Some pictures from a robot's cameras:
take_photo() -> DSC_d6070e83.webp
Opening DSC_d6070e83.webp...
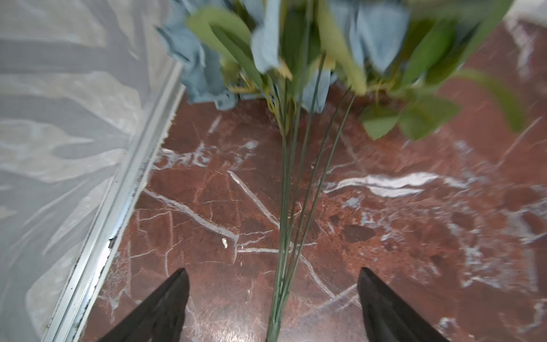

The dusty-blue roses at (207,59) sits 14.0 centimeters from the camera.
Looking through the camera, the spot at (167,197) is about 19.0 centimeters away.
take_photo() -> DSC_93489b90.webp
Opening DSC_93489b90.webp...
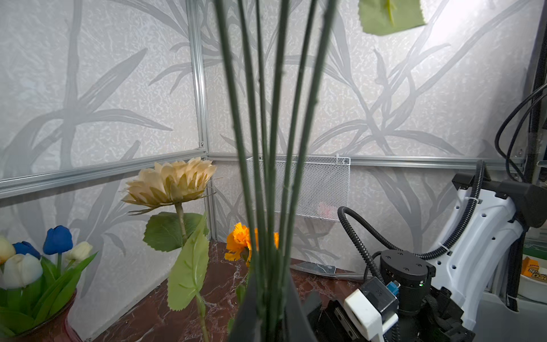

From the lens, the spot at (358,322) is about 20.8 centimeters away.
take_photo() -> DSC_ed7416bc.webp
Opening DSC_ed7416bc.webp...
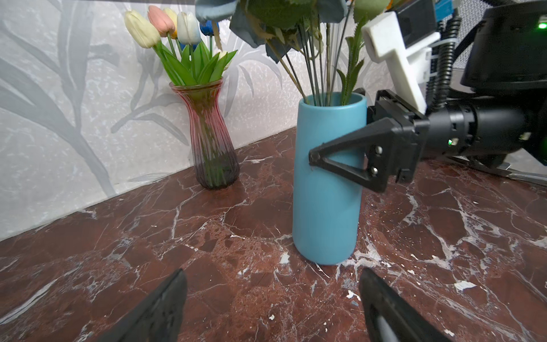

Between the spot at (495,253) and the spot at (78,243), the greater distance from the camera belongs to the spot at (78,243).
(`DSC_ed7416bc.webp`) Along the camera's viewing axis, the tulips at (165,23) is 32.0 centimeters out.
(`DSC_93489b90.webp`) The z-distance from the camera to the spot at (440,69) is 53.7 centimeters.
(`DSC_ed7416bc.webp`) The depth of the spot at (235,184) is 46.4 centimeters.
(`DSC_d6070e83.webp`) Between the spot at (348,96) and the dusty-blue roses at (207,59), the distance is 13.1 centimeters.
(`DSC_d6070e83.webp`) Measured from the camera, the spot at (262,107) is 19.3 centimeters away.
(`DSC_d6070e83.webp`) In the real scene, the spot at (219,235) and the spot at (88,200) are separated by 18.0 centimeters, point to point.
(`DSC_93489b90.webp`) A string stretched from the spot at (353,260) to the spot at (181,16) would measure 108.4 centimeters.
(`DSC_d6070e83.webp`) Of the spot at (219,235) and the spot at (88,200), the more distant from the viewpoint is the spot at (88,200).
